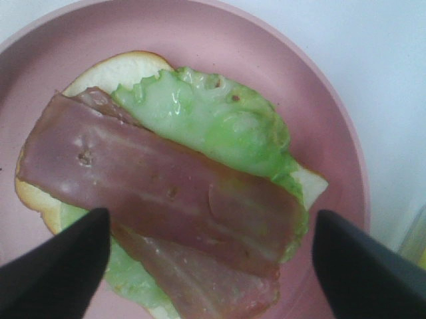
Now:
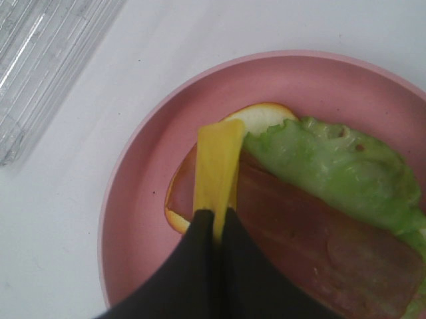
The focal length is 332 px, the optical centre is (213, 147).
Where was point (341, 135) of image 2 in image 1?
[218, 85]
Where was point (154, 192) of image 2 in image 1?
[1, 166]
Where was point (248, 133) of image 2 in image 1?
[119, 85]
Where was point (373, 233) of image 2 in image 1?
[251, 181]
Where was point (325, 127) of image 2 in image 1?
[202, 77]
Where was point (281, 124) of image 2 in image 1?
[156, 75]
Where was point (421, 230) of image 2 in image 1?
[292, 173]
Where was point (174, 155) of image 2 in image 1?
[27, 119]
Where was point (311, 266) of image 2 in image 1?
[194, 223]
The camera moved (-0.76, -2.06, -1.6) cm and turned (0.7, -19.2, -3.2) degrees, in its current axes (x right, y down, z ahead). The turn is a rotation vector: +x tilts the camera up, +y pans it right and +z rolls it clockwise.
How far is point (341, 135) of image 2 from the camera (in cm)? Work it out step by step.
Match in image 1: (218, 85)
Lens distortion: small
Without the rotation = (218, 85) rotated by (-0.7, 19.2, 3.2) degrees = (338, 89)
Parallax in y = 89 - 135 = -46 px
Pixels from centre = 89 - 147 = -58 px
Depth = (focal length * move down - pixels from centre * move ahead) / parallax = (332 * (-2.06) - (-58) * (-1.6)) / (-46) = (-683.92 - 92.8) / (-46) = -776.72 / (-46) = 16.9 cm
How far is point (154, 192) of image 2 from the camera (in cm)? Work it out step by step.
Match in image 1: (1, 166)
Lens distortion: small
Without the rotation = (1, 166) rotated by (-0.7, 19.2, 3.2) degrees = (133, 160)
Parallax in y = 160 - 192 = -32 px
Pixels from centre = 160 - 147 = 13 px
Depth = (focal length * move down - pixels from centre * move ahead) / parallax = (332 * (-2.06) - 13 * (-1.6)) / (-32) = (-683.92 - (-20.8)) / (-32) = -663.12 / (-32) = 20.7 cm
